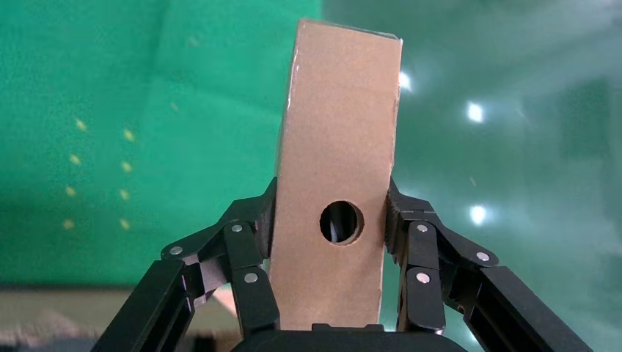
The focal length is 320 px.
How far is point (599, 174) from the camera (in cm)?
116.1
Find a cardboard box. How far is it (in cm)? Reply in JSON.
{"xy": [337, 128], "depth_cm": 14.1}
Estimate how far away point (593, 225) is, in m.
1.112
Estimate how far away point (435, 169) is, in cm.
85.6
